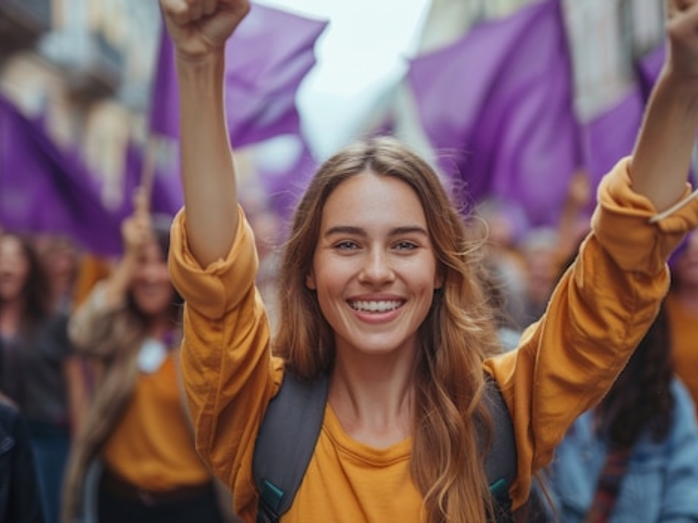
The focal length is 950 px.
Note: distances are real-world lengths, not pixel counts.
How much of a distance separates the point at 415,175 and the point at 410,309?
284mm

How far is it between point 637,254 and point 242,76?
4012 mm

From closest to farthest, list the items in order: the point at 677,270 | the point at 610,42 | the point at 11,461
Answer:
the point at 11,461 < the point at 677,270 < the point at 610,42

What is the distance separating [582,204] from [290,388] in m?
4.96

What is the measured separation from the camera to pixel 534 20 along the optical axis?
6.26 meters

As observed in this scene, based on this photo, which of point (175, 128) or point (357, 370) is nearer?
point (357, 370)

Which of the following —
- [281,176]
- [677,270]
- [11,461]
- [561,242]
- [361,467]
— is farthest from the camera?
[281,176]

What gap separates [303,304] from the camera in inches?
83.7

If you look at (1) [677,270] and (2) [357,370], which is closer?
(2) [357,370]

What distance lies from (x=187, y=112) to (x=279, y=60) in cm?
361

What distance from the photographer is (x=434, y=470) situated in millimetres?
1888

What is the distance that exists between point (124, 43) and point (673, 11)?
30.7 metres

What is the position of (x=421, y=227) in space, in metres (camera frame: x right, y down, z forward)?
(0.15, -0.07, 1.97)

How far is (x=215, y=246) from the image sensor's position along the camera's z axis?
1753 millimetres

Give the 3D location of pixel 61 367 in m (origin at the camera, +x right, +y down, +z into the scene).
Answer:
(-1.61, 0.59, 5.38)

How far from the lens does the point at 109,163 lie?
1128 inches

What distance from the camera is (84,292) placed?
274 inches

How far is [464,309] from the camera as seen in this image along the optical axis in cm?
213

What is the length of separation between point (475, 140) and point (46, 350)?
304 cm

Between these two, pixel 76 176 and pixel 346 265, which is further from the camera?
pixel 76 176

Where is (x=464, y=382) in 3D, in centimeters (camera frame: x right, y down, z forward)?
(24, 25, 199)

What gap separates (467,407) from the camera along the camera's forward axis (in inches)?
76.6

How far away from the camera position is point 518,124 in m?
6.30
